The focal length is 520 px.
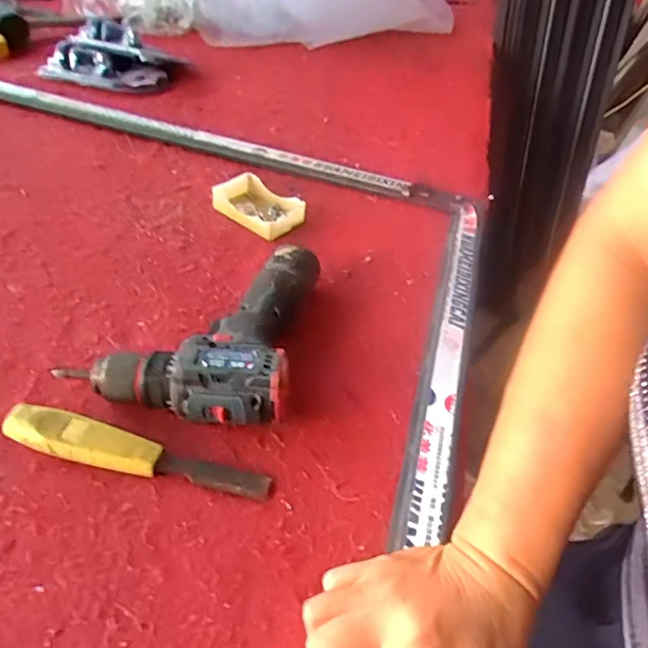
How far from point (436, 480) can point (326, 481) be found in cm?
8.2

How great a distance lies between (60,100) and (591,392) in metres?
0.847

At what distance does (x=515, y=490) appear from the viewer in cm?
30.6

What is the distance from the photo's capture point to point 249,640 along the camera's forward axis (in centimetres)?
31.3

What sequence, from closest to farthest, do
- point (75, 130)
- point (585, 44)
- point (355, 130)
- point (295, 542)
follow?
1. point (295, 542)
2. point (75, 130)
3. point (355, 130)
4. point (585, 44)

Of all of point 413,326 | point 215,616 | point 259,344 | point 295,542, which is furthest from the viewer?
point 413,326

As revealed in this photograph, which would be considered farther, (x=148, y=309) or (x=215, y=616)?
(x=148, y=309)

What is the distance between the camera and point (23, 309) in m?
0.494

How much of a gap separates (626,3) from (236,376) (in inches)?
58.72

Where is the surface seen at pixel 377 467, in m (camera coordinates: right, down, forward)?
(0.042, 0.111, 0.407)

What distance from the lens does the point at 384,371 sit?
478 mm

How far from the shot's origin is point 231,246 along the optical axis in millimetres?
591

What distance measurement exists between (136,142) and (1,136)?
18.2cm

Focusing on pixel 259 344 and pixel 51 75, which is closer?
pixel 259 344

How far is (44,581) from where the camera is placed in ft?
1.063

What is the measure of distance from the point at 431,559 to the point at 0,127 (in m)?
0.804

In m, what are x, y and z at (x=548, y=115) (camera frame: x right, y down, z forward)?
(0.608, -0.564, 1.418)

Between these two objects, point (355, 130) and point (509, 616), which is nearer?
point (509, 616)

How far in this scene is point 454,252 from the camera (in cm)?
61.3

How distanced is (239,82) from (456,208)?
533 mm

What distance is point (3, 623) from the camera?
0.306 meters

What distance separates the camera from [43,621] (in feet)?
1.015

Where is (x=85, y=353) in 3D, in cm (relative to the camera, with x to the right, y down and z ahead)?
(-21.0, 2.6, 46.2)
